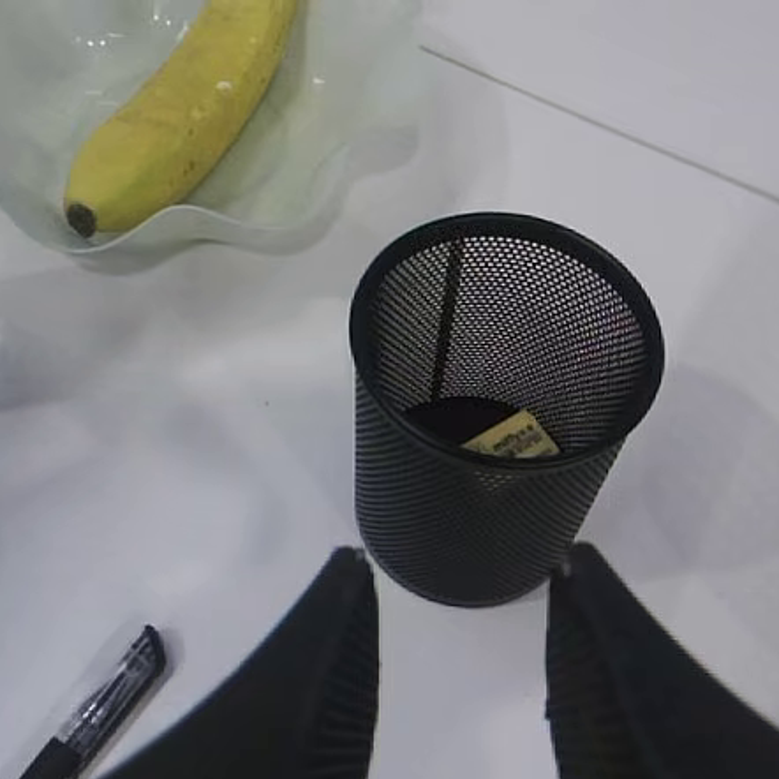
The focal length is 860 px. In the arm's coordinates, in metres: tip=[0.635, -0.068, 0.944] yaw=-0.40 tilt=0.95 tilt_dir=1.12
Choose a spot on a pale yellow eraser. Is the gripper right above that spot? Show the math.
Pale yellow eraser: pixel (513, 439)
Where the gripper would land: (415, 742)
Gap right in the image ≈ 0.033 m
Gap up in the image ≈ 0.097 m
Image right, in the arm's axes = (cos(yaw), sin(yaw)) = (cos(-0.40), sin(-0.40)) = (0.921, -0.389)
Image up, in the arm's axes = (-sin(yaw), cos(yaw)) = (0.389, 0.921)
Move = gap right * image right + gap up * image up = 0.033 * (0.921, -0.389) + 0.097 * (0.389, 0.921) = (0.068, 0.076) m
New position = tip + move = (0.635, -0.068) + (0.068, 0.076) = (0.703, 0.008) m
Distance to move = sqrt(0.068^2 + 0.076^2) = 0.102 m
Lined up (within 0.02 m)? 0.102 >= 0.02, so no
